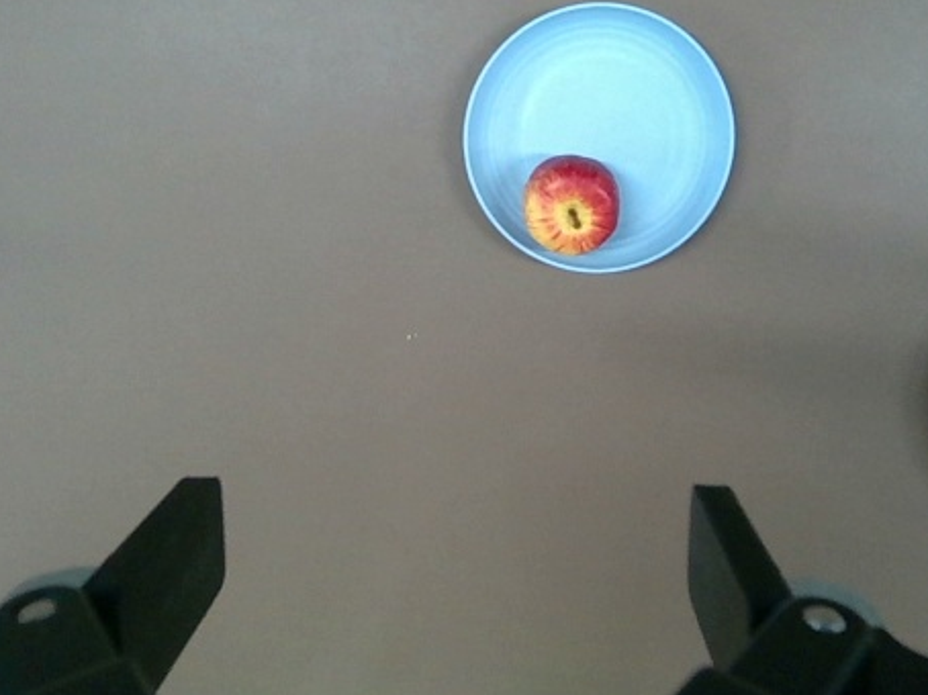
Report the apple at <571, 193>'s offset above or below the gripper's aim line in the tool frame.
2.1 inches up relative to the gripper axis.
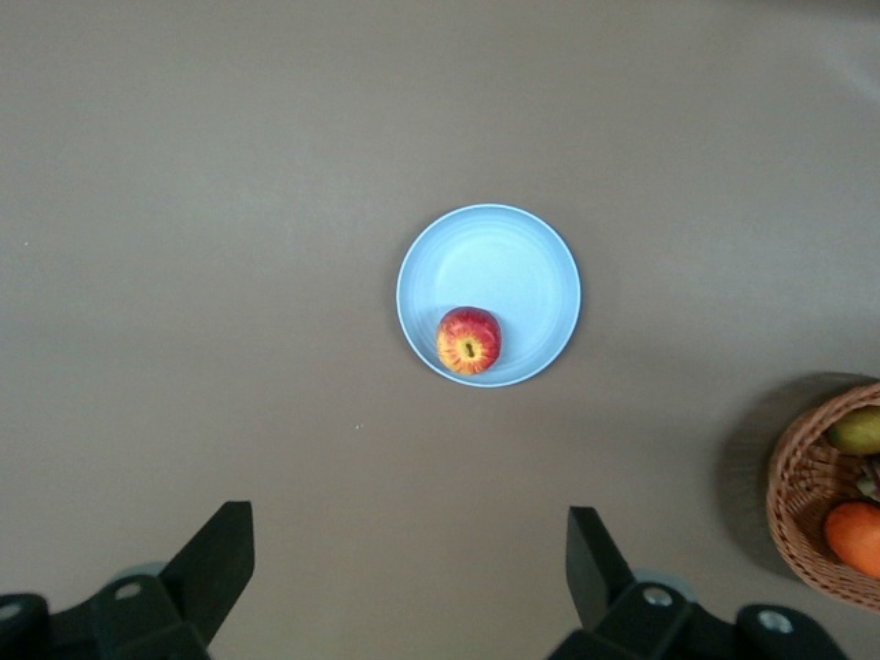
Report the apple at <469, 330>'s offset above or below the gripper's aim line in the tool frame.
1.3 inches up relative to the gripper axis.
